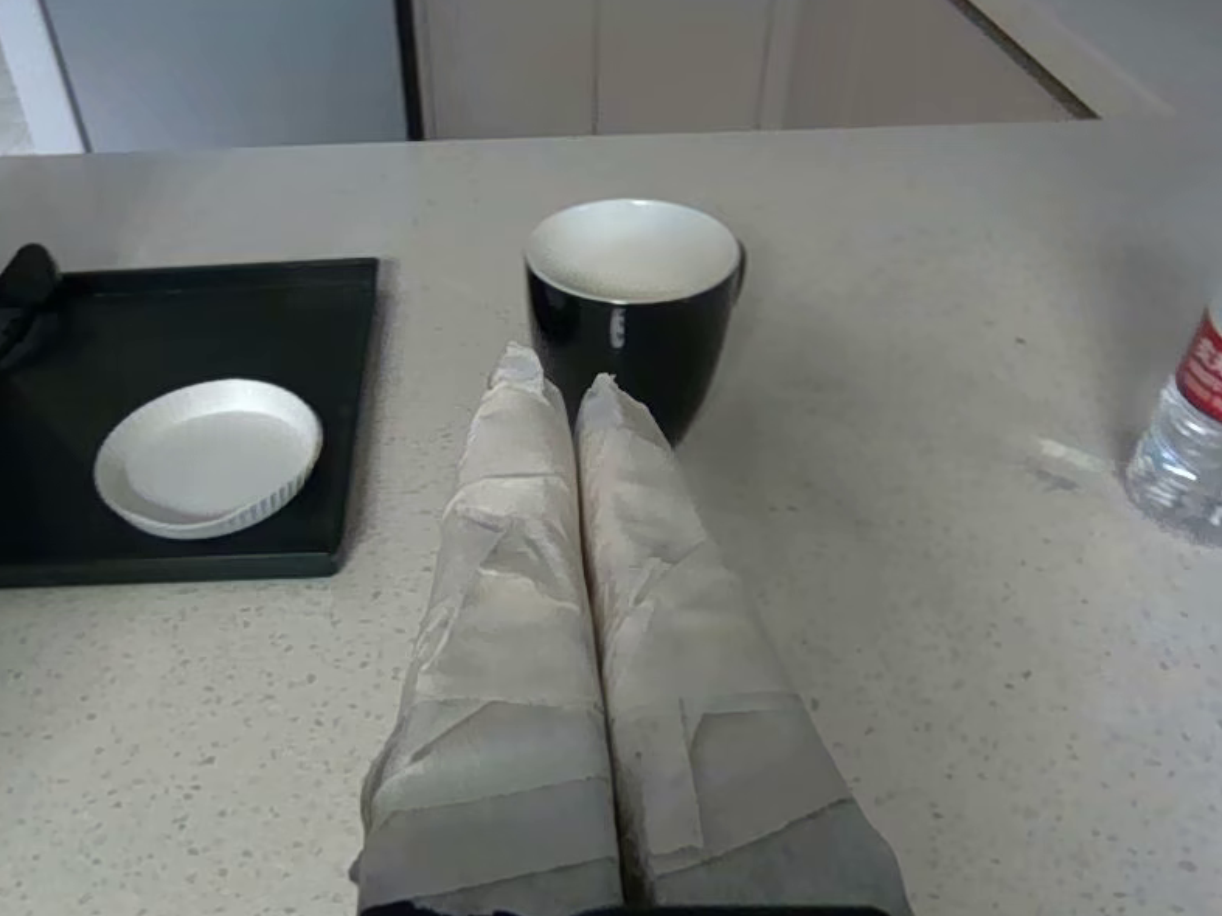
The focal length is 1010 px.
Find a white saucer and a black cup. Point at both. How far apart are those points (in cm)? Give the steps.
White saucer: pixel (207, 457), depth ≈ 46.8 cm
Black cup: pixel (635, 263), depth ≈ 45.3 cm
Gap in the image plane ≈ 21.5 cm
Depth gap = 46.8 - 45.3 = 1.5 cm
Straight-line distance = √(gap in the image plane² + depth gap²) = √(21.5² + 1.5²) = 21.6 cm
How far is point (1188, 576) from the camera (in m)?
0.40
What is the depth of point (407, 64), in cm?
179.3
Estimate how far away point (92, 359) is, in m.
0.54
